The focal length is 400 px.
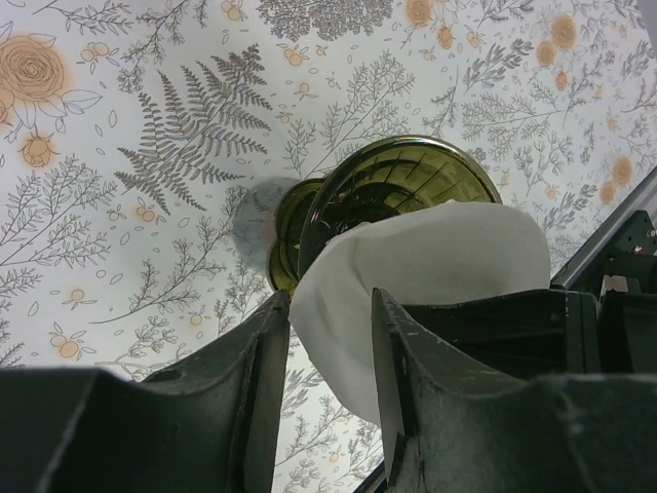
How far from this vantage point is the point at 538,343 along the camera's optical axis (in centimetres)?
15.3

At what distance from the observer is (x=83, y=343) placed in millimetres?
306

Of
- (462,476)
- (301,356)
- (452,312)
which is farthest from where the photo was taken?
(301,356)

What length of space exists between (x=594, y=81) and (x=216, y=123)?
0.47 m

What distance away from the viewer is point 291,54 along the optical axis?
13.64 inches

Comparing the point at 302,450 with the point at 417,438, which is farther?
the point at 302,450

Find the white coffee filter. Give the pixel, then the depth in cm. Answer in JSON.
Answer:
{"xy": [441, 257], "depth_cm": 18.5}

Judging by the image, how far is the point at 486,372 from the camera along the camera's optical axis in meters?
0.08

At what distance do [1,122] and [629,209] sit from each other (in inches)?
27.28

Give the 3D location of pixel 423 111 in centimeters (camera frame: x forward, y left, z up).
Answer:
(40.4, -8.9, 13.7)

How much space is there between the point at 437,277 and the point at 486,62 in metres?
0.34

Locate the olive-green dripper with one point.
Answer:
(400, 180)

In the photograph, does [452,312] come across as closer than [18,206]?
Yes

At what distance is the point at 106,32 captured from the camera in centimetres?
29.2

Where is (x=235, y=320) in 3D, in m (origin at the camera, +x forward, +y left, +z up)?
(0.351, 0.086, -0.064)

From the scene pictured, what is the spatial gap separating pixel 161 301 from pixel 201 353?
0.26 m

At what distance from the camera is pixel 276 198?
1.161ft

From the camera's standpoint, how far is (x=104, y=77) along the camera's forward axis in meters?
0.29

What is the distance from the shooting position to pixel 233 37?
1.071 feet
